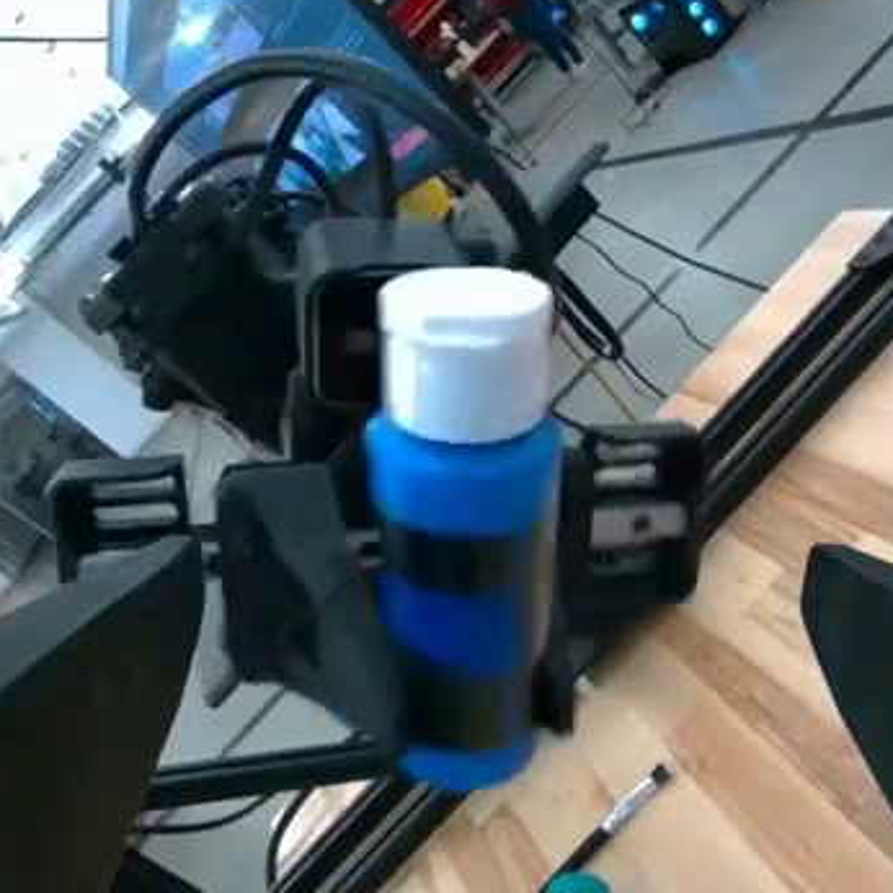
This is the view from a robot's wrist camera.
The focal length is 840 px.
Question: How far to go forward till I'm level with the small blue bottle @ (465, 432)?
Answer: Close to 0.025 meters.

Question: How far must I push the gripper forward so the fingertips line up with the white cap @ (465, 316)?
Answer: Around 0.024 meters forward.

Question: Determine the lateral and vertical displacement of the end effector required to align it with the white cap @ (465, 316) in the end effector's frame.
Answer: Move the gripper 0.005 meters left and 0.029 meters up.

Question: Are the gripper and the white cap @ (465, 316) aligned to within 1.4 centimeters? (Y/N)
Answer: N

